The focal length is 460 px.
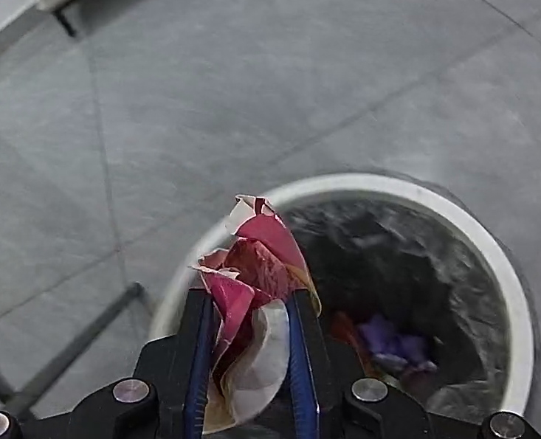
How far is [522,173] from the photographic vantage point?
21.31 inches

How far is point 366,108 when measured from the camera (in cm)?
68.6

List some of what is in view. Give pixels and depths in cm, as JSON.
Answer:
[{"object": "bin", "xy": [517, 296], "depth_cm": 23.3}, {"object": "pink wrapper", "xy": [257, 274], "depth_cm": 12.5}]

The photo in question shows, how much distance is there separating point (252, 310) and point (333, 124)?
2.013 feet

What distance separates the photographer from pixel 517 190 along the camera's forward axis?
53.2 centimetres

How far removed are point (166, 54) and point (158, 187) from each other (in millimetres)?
380

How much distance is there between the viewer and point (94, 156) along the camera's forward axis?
2.850 ft

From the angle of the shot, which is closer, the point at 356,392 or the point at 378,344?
the point at 356,392

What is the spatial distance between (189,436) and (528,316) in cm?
22.3

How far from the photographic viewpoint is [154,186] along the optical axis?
0.761 metres

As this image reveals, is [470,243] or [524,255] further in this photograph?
[524,255]

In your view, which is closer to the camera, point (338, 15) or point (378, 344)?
point (378, 344)

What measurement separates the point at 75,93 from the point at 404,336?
3.234 feet

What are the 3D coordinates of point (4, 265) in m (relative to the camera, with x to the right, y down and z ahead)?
(-0.534, 0.103, 0.806)

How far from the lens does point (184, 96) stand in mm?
859

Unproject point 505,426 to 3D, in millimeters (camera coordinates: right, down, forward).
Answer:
(42, 38, 68)

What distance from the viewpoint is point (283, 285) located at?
0.409 feet

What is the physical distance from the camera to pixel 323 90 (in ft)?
2.427
